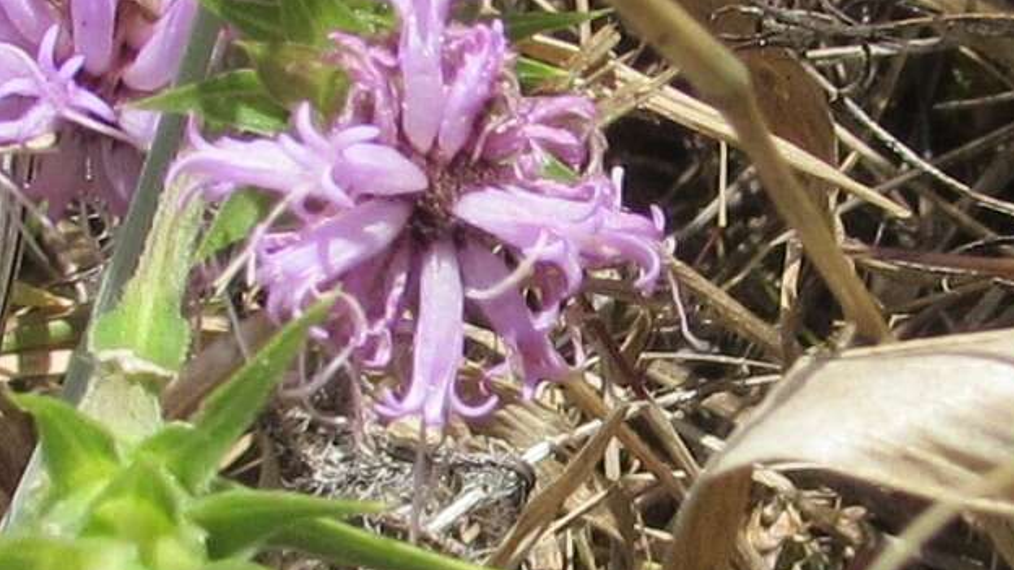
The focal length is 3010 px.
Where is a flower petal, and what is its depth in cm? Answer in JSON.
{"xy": [434, 340], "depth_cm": 19.3}
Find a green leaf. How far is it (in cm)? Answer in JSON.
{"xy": [403, 561], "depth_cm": 17.3}
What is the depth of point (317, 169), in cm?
19.2
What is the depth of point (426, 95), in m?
0.195
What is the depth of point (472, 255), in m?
0.197
